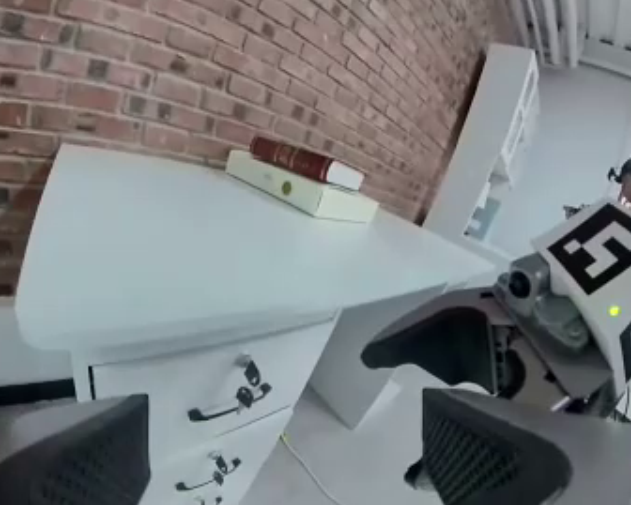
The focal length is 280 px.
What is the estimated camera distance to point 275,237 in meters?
0.345

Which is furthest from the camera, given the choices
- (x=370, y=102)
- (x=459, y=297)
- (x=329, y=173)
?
(x=370, y=102)

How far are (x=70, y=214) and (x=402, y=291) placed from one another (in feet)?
1.202

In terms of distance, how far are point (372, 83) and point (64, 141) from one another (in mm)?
1009

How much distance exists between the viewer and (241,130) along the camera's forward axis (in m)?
0.740

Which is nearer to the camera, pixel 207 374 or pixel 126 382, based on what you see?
pixel 126 382

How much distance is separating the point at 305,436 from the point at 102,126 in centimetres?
109.9

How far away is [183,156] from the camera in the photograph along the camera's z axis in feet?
2.167

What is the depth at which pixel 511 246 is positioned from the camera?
2483 millimetres

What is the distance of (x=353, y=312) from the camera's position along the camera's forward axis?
3.220 ft

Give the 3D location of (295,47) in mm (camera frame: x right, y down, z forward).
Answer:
(-49, -596, 724)

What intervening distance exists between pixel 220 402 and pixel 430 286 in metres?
0.335

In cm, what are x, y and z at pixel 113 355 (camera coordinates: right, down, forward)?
(-15.8, 8.2, 18.5)

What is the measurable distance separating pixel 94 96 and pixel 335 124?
2.446 ft

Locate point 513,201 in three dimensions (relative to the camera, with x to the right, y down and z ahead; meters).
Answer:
(1.922, -0.495, 2.468)

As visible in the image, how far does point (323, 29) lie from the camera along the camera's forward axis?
29.49 inches

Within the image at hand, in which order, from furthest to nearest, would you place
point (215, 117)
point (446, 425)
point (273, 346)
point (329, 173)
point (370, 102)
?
point (370, 102) > point (215, 117) > point (329, 173) > point (273, 346) > point (446, 425)

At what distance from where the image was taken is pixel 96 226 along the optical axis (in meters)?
0.203

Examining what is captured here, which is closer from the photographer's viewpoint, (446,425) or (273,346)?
(446,425)

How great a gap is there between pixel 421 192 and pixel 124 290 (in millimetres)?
1752

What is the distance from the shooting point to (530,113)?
1.671 metres

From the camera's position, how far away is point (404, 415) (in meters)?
1.162
